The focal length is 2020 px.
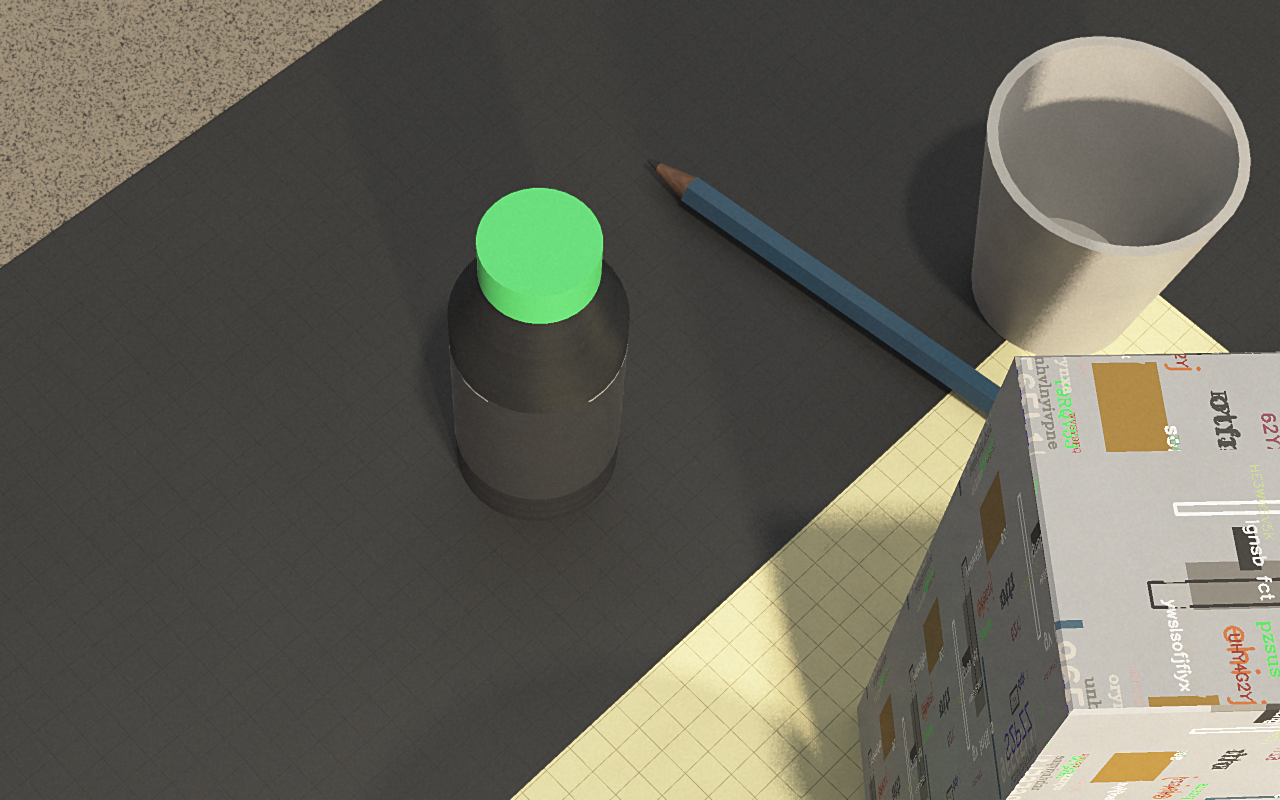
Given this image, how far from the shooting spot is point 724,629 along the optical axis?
1.810 ft

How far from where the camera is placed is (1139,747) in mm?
354

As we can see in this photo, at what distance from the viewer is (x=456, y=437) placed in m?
0.556

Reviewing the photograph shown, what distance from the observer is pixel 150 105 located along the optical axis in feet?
4.779

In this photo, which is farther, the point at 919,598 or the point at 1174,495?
the point at 919,598

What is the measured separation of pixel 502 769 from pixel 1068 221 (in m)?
0.240

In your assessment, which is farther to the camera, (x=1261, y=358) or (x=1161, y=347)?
(x=1161, y=347)

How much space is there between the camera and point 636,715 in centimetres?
53.9

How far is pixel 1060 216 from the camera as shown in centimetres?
61.3

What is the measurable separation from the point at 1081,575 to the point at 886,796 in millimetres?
170

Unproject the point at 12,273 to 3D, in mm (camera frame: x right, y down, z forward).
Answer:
(-184, -37, 592)

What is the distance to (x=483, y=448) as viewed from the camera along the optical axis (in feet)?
1.751

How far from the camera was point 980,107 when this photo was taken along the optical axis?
25.10 inches

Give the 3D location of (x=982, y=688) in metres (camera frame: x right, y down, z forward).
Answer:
(0.067, 0.057, 0.397)

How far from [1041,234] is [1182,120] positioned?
0.215ft

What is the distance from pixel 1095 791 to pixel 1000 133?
0.762ft

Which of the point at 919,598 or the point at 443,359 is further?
the point at 443,359

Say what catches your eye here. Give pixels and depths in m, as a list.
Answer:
- bottle [538, 358]: 0.489 m
